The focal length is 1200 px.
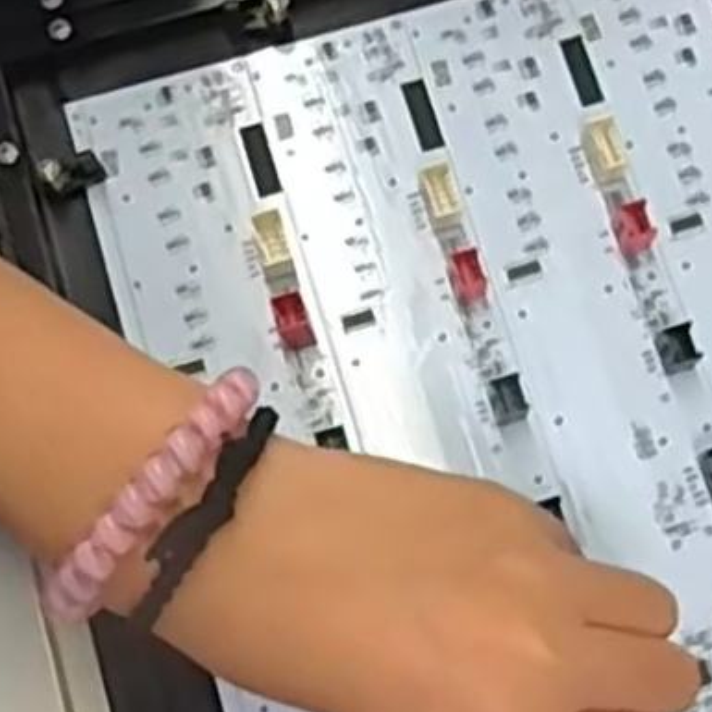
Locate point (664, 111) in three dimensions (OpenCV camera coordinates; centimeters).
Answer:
(9.8, -7.7, 38.1)

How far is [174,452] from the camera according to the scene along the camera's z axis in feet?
0.837

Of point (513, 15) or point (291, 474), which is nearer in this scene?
point (291, 474)

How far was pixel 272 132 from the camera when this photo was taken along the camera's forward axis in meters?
0.383

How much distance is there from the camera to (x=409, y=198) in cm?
37.5

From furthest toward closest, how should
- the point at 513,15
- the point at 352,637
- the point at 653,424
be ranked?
the point at 513,15, the point at 653,424, the point at 352,637

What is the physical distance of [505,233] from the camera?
371 millimetres

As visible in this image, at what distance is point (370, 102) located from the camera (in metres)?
0.384

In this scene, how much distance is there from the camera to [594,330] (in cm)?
36.3

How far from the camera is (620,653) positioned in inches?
10.76

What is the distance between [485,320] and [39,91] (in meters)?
0.160

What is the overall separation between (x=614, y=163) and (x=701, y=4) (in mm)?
69

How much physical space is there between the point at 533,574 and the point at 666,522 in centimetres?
10.1

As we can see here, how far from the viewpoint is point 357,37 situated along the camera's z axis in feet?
1.282

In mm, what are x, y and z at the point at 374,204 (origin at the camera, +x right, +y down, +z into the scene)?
(6, -47, 375)

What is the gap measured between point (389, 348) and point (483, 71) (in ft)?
0.318

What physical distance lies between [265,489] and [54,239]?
15.5 centimetres

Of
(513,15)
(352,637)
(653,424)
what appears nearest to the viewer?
(352,637)

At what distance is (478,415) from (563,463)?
29 millimetres

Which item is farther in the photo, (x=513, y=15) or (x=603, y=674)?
(x=513, y=15)

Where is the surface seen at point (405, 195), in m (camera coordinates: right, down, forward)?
(0.016, -0.050, 0.376)

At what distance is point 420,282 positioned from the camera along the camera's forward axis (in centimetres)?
36.8

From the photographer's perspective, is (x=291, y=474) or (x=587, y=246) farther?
(x=587, y=246)
